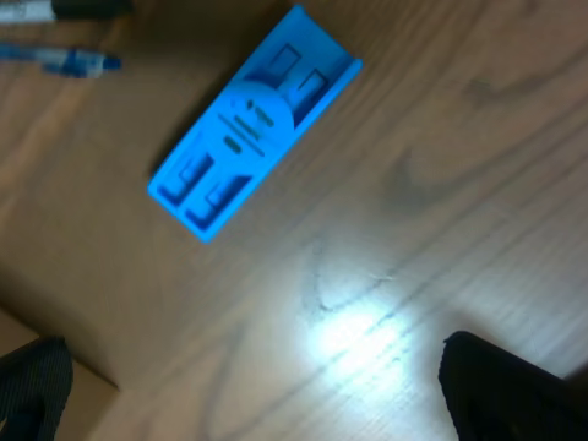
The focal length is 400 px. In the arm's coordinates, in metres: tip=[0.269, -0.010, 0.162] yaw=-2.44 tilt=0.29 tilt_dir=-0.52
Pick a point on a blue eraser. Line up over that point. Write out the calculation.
Blue eraser: pixel (299, 69)
Where the gripper would land: (280, 231)
Error right in the picture ≈ 0.011 m
Error up in the picture ≈ 0.102 m
Picture right, in the arm's axes = (cos(yaw), sin(yaw)) = (cos(-2.44), sin(-2.44)) = (-0.764, -0.645)
Picture up, in the arm's axes = (-sin(yaw), cos(yaw)) = (0.645, -0.764)
Move = error right × picture right + error up × picture up = 0.011 × (-0.764, -0.645) + 0.102 × (0.645, -0.764) = (0.057, -0.085) m
Goal = tip + move = (0.269, -0.010) + (0.057, -0.085) = (0.326, -0.095) m
Length of the move = √(0.057² + (-0.085)²) = 0.102 m
Lined up before the move (within 0.02 m)? 0.102 ≥ 0.02, so no
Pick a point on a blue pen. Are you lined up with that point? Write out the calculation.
Blue pen: pixel (74, 63)
Where the gripper would land: (280, 231)
Error right in the picture ≈ -0.132 m
Error up in the picture ≈ 0.109 m
Picture right, in the arm's axes = (cos(yaw), sin(yaw)) = (cos(-2.44), sin(-2.44)) = (-0.764, -0.645)
Picture up, in the arm's axes = (-sin(yaw), cos(yaw)) = (0.645, -0.764)
Move = error right × picture right + error up × picture up = -0.132 × (-0.764, -0.645) + 0.109 × (0.645, -0.764) = (0.171, 0.002) m
Goal = tip + move = (0.269, -0.010) + (0.171, 0.002) = (0.440, -0.008) m
Length of the move = √(0.171² + 0.002²) = 0.171 m
Lined up (within 0.02 m)? 0.171 ≥ 0.02, so no
